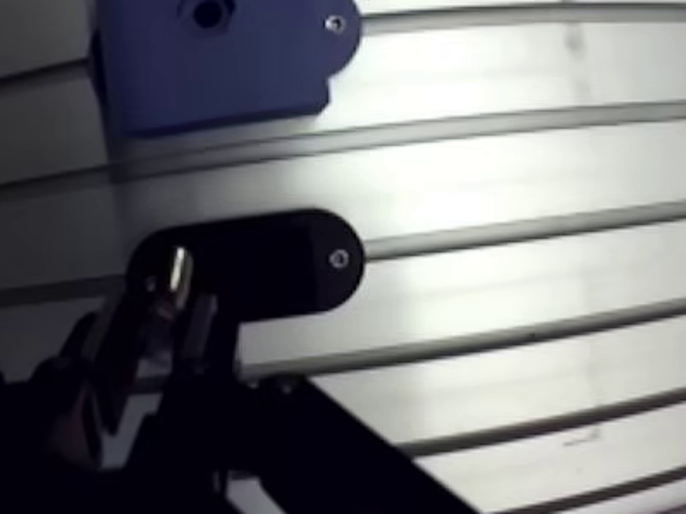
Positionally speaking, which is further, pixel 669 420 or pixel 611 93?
pixel 669 420

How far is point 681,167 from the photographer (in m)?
0.300

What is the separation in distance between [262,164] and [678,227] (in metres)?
0.209

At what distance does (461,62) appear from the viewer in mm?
283

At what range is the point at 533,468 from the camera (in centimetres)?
31.9

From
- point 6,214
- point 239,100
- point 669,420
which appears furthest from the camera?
point 669,420

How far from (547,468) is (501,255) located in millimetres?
117

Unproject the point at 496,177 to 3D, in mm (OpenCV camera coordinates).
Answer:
(70, -36, 293)

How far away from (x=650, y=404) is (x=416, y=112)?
20.0 cm

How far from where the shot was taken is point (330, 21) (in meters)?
0.269

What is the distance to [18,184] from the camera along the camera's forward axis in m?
0.281

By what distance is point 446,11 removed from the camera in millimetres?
283

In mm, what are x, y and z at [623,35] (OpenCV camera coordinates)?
(138, -106, 287)

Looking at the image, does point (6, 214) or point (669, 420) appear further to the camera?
point (669, 420)

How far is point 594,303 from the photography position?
307 millimetres

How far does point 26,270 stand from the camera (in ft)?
0.928

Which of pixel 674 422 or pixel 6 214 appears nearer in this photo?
pixel 6 214

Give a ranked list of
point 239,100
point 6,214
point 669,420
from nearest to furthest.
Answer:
point 239,100
point 6,214
point 669,420

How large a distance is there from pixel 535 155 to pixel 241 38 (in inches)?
5.94

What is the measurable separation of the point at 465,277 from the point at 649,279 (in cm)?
9.9

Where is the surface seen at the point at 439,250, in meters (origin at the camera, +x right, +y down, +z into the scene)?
(0.044, -0.003, 0.301)

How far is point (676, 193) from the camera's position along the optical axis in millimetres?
301

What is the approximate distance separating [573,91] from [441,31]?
0.225 ft
